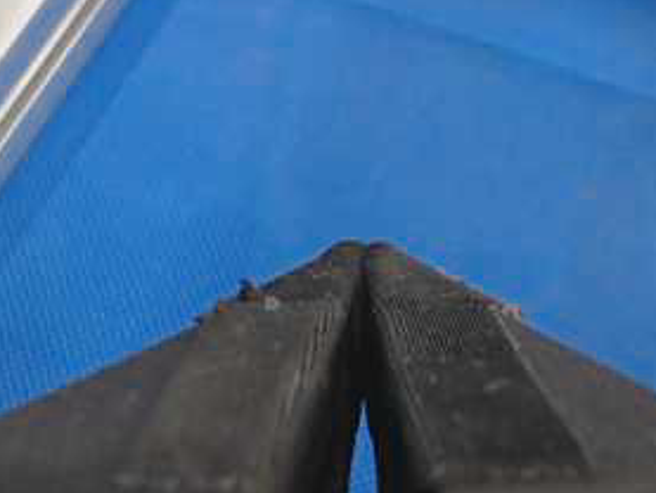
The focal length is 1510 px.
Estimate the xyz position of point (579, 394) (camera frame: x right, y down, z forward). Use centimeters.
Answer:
(1.5, 0.9, 9.3)

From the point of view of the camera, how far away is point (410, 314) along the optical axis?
119 millimetres

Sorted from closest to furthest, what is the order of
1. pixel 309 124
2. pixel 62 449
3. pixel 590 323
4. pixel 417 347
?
pixel 62 449, pixel 417 347, pixel 590 323, pixel 309 124

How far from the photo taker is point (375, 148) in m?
0.274

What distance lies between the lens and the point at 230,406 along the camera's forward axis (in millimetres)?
91

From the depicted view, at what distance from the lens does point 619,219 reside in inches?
10.56

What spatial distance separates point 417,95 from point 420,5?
0.93 inches

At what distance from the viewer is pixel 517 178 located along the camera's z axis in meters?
0.272

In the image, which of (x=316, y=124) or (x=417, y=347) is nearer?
(x=417, y=347)

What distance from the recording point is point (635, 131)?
0.919 feet

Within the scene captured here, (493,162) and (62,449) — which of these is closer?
(62,449)

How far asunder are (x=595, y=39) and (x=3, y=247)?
12.0 centimetres

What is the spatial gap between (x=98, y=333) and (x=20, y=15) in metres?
0.056

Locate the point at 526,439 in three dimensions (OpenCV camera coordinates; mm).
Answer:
(11, 11, 83)

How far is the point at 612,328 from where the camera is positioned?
25.5 cm

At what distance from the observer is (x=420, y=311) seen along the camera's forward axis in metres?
0.119

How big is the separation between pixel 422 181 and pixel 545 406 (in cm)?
18.2

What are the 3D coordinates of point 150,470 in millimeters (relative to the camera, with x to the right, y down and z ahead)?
(-9, 12, 78)

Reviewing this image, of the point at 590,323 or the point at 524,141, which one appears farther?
the point at 524,141

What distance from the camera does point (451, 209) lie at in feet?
0.878

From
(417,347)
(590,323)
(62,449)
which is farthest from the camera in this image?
(590,323)

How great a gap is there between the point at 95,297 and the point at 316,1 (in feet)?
0.262

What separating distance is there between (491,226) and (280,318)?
153 mm
